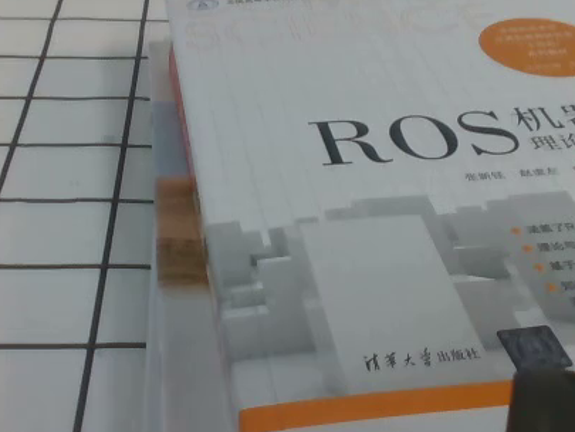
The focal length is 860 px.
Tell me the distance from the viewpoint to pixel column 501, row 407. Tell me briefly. Around 218 mm.
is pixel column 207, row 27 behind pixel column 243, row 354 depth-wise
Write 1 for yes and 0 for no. 1
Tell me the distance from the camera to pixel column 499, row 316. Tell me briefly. The camera is 241 mm from pixel column 499, row 316.
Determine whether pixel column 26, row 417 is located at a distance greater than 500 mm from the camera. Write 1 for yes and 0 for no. 0
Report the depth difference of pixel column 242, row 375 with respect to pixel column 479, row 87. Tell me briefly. Estimated -115 mm.
